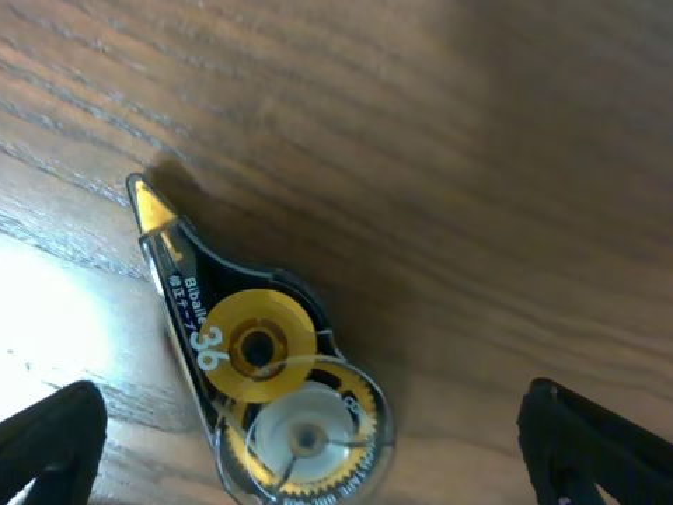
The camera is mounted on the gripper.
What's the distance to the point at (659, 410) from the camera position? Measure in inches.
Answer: It's roughly 5.9 inches from the lens.
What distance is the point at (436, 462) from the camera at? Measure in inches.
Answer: 5.4 inches.
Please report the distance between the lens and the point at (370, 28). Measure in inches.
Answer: About 4.5 inches.
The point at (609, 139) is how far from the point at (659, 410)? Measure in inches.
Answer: About 3.5 inches, straight-line.
